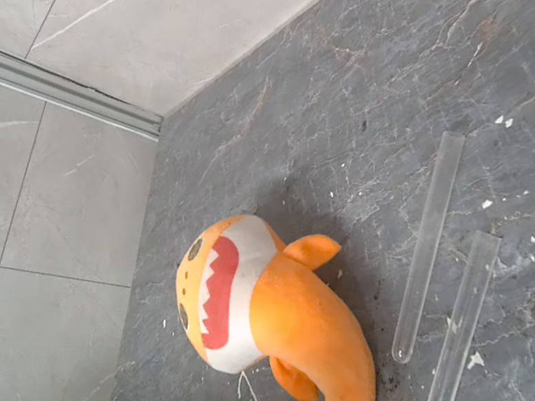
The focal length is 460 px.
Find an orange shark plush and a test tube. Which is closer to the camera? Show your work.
Orange shark plush: at (256, 305), depth ≈ 34.0 cm
Test tube: at (482, 256), depth ≈ 28.2 cm
Compare the depths: 28.2 < 34.0
Answer: test tube
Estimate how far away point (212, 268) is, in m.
0.371
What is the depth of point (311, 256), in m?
0.369
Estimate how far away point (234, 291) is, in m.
0.352
